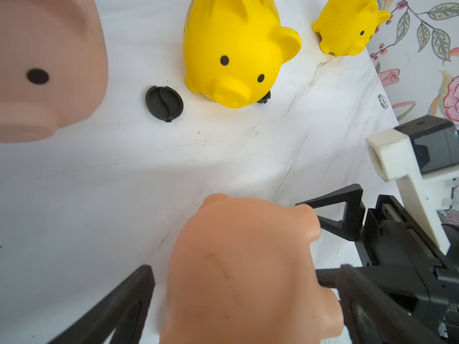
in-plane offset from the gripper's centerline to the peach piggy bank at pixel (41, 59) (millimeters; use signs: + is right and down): [-95, -90]
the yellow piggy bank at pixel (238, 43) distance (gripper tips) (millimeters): 156
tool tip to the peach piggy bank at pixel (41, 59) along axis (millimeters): 39
